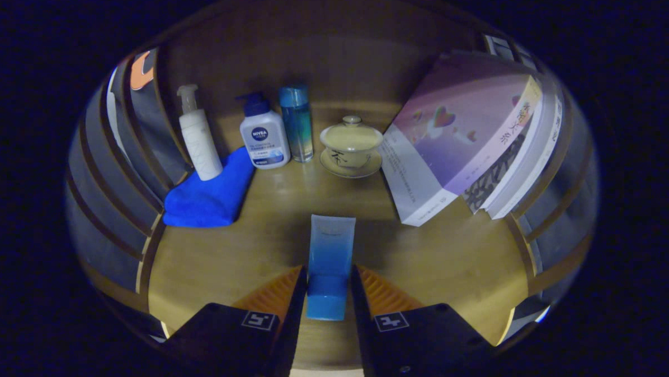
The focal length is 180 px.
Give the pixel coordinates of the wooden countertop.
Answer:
(223, 256)

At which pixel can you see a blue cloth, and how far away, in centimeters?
(211, 196), 19.4 centimeters

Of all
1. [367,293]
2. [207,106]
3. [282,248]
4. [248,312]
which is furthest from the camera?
[207,106]

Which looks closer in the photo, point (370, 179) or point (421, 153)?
point (421, 153)

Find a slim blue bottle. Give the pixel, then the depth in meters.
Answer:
(296, 124), 0.225 meters

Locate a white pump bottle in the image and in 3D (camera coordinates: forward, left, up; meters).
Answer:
(199, 135), at (0.193, 0.194, 0.090)

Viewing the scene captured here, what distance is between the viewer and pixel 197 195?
0.195 meters

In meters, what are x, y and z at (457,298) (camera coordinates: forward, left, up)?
(0.109, -0.122, -0.122)

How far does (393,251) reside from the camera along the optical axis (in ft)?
0.527

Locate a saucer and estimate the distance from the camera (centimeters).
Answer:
(351, 172), 23.1 centimeters

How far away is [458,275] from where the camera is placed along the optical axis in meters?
0.129

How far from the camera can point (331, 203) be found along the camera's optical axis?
212 millimetres

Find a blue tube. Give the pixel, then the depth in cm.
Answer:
[330, 266], 12.0 cm

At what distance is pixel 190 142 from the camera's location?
19.0cm

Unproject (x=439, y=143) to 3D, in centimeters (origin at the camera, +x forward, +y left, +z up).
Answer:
(15.0, -10.4, 5.3)

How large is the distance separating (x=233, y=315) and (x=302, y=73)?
27.7 cm

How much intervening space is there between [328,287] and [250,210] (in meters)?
0.146

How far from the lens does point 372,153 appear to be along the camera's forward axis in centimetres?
22.6

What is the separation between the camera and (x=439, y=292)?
120 mm

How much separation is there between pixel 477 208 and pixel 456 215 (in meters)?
0.040

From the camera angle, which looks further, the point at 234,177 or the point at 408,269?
the point at 234,177

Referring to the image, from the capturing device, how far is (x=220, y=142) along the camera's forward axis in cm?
25.4

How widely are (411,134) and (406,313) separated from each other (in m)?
0.208
